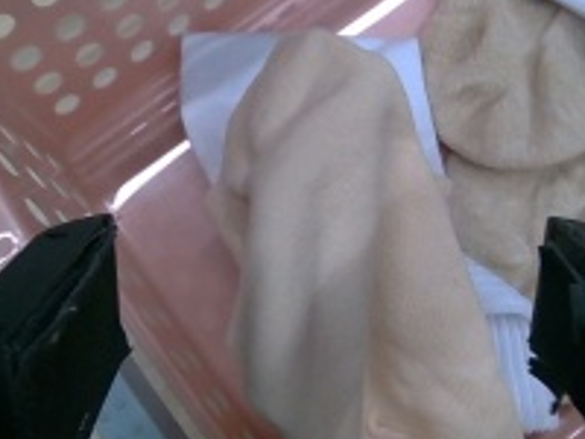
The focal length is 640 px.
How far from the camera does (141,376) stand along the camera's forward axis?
0.137 meters

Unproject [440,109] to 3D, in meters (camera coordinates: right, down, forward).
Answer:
(0.049, -0.036, 0.212)

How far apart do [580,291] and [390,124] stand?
0.231 feet

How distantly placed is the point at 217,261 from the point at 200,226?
1.4 cm

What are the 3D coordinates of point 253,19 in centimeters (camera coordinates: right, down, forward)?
(-1.4, -7.2, 22.8)

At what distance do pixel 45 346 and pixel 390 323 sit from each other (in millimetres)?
106

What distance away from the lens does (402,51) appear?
0.703ft

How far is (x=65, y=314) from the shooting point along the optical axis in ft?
0.255

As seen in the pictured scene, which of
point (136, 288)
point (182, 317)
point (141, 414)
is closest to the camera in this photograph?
point (141, 414)

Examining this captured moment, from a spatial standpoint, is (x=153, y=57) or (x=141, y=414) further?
(x=153, y=57)

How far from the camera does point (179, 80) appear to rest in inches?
8.79

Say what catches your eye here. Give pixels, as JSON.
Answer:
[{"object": "peach sock", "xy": [358, 314]}]

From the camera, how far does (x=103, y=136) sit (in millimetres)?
219

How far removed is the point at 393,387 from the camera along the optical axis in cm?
16.8

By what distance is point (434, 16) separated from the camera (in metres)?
0.224

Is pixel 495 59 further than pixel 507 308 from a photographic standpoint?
Yes

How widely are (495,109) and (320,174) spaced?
3.42 inches

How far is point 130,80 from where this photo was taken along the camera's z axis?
0.213 metres
